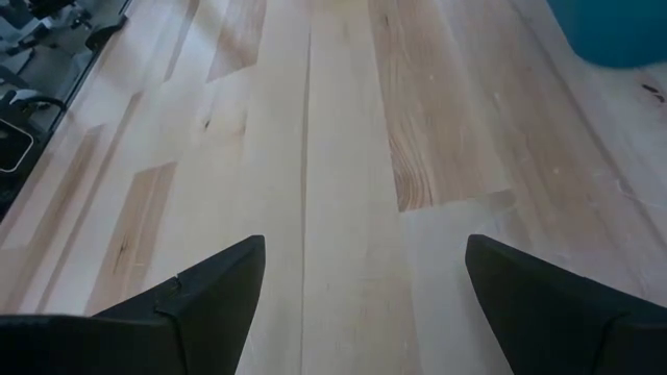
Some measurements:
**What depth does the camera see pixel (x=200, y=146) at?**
about 22.3 centimeters

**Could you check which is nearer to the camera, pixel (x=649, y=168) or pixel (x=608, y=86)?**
pixel (x=649, y=168)

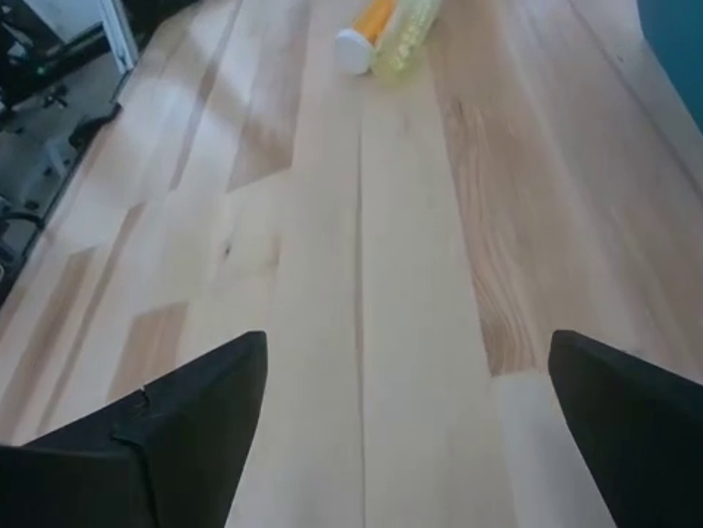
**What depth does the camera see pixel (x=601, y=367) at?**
about 8.4 centimeters

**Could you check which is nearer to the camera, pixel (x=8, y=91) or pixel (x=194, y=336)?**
pixel (x=194, y=336)

